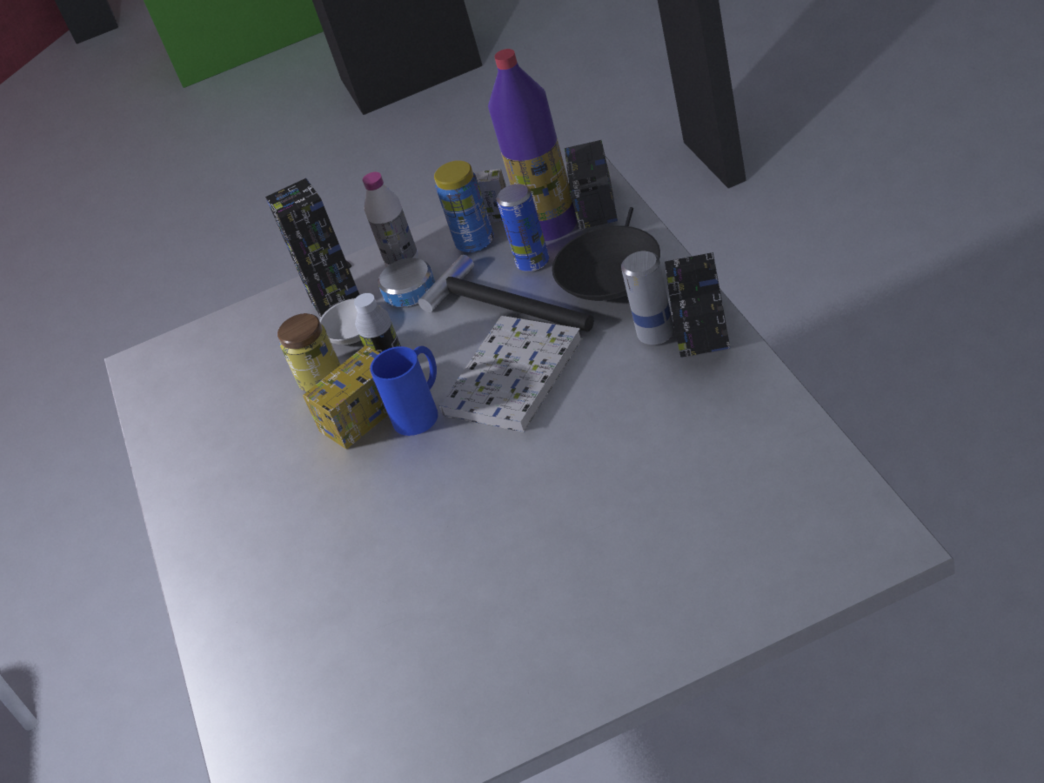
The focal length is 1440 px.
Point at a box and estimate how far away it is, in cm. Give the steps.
Location: (347, 400)
Opposite edges: (333, 371), (375, 424)
Apparent span = √((375 - 333)² + (424 - 371)²) = 68 px
Actual span ≈ 9.5 cm
Depth = focal length · actual span / apparent span = 1440 · 9.5 / 68 = 201.2 cm
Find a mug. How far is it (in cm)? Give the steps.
Location: (406, 388)
Opposite edges: (395, 347), (428, 428)
Apparent span = √((428 - 395)² + (428 - 347)²) = 87 px
Actual span ≈ 12.1 cm
Depth = focal length · actual span / apparent span = 1440 · 12.1 / 87 = 200.3 cm
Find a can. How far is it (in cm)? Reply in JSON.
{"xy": [405, 282], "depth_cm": 220.1}
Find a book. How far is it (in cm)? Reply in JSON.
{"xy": [511, 373], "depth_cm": 201.7}
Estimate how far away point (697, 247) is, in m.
3.43
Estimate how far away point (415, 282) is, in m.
2.20
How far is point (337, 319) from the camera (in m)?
2.22
